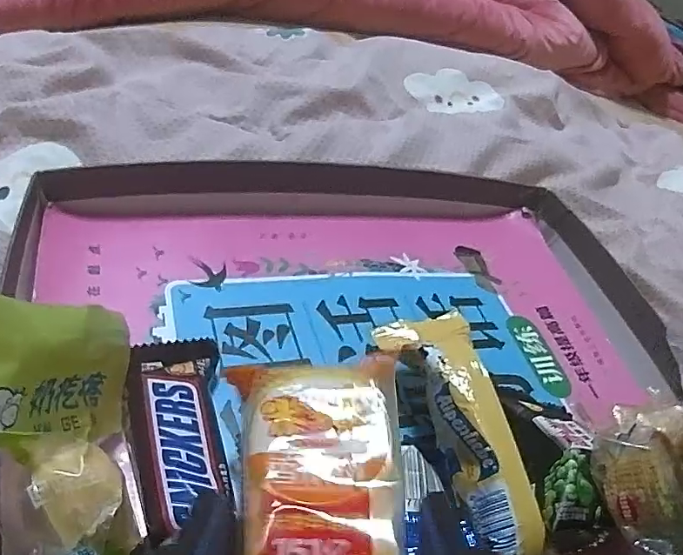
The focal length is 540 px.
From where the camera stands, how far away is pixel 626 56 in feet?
3.111

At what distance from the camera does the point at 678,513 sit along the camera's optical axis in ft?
0.478

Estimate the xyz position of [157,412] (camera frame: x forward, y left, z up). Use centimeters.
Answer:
(15.7, 5.8, -4.1)

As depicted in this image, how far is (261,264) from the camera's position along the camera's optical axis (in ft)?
0.819

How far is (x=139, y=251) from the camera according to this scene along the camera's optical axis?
23.4cm

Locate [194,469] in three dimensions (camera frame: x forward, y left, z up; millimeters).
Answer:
(144, 43, -54)

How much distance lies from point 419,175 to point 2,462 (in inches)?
10.03

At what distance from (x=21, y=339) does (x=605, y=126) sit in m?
0.678

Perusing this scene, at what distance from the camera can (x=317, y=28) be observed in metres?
0.672

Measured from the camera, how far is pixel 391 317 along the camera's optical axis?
0.242 meters

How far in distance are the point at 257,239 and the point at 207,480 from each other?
0.466ft

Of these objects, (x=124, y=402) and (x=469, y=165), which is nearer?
(x=124, y=402)

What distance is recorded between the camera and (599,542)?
0.504 feet

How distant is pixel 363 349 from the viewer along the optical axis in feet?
0.732

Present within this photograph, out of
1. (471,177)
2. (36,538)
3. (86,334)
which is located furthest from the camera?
(471,177)

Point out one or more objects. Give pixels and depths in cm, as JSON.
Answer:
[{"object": "orange rice-cracker pack", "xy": [322, 526], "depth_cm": 11.1}, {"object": "lime-green sachet", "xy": [33, 387], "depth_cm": 12.0}, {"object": "shallow dark tray", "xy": [591, 266], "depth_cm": 30.3}, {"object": "slim yellow wrapper", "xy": [478, 439], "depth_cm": 16.5}]

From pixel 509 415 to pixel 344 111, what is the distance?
268 mm

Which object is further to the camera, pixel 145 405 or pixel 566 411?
pixel 566 411
